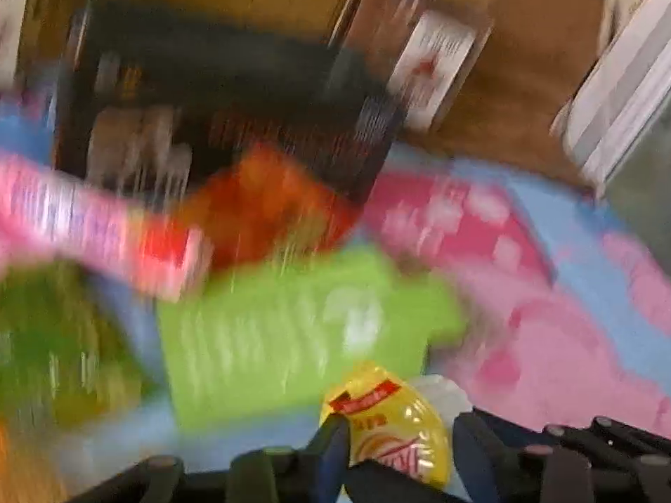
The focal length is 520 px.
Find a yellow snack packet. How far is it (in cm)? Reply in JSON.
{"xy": [399, 430], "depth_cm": 15.7}
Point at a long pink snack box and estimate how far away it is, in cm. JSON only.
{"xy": [153, 253], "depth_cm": 18.9}
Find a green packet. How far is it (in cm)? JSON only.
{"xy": [266, 339], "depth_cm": 20.7}
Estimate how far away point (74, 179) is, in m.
0.23
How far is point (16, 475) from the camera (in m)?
0.12
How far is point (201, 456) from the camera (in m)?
0.18
